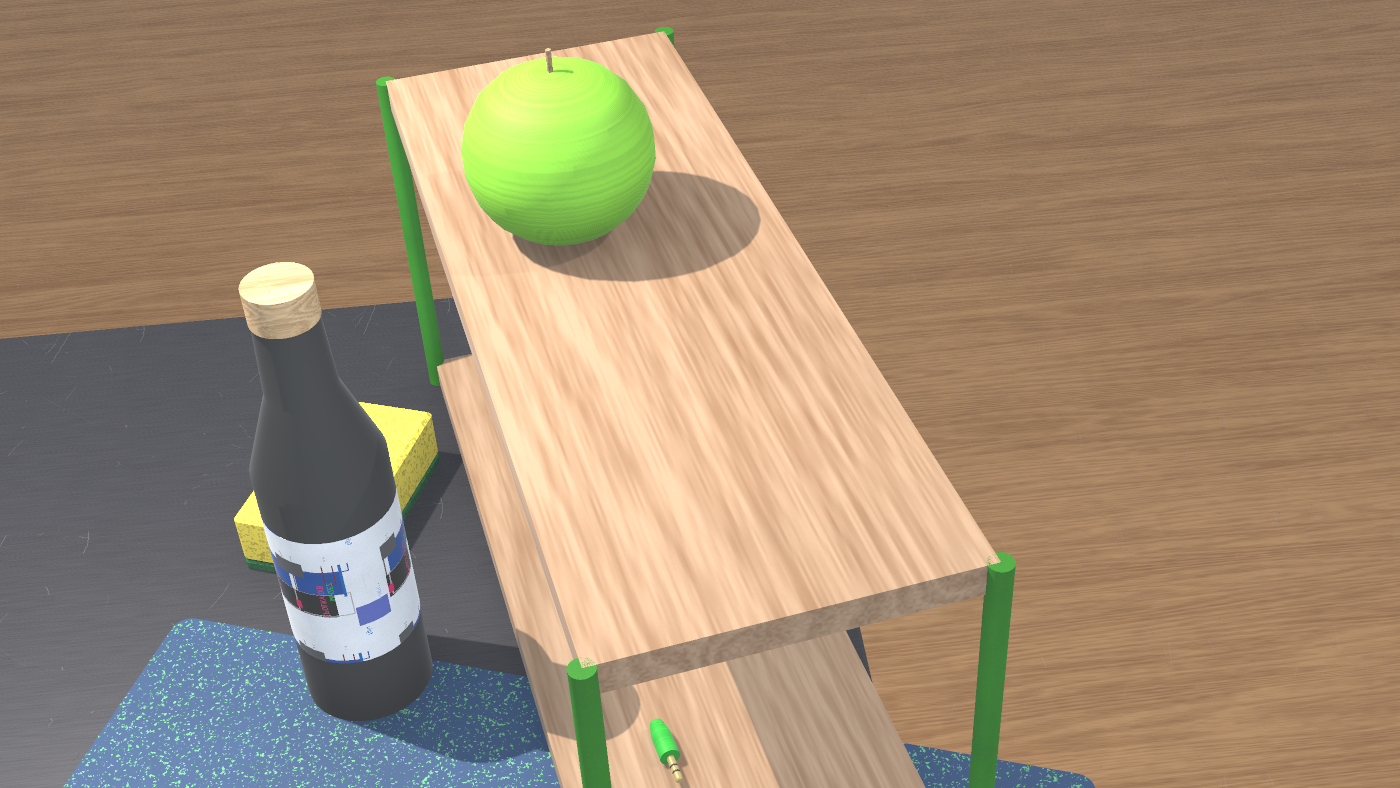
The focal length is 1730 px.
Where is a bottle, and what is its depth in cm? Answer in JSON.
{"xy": [330, 511], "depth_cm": 73.5}
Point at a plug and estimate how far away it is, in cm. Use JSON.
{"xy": [665, 747], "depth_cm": 76.6}
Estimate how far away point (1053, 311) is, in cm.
258.5
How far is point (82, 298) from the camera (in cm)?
272.9
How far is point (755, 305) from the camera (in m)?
0.726
